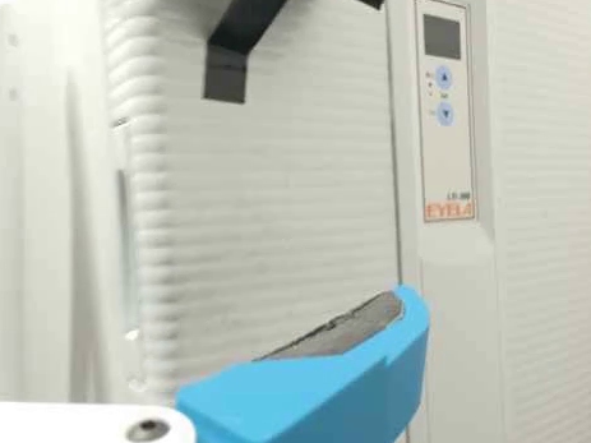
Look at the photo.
Q1. camera to the spot at pixel (170, 102) longer than camera to the spot at pixel (392, 263)? (Y/N)
A1. N

Q2. closer to camera: the ribbed door at (285, 203) or the spot at pixel (561, 434)?
A2. ribbed door at (285, 203)

Q3. Which is closer to the camera if you compare the spot at pixel (583, 172) and the spot at pixel (322, 27)?
A3. spot at pixel (322, 27)

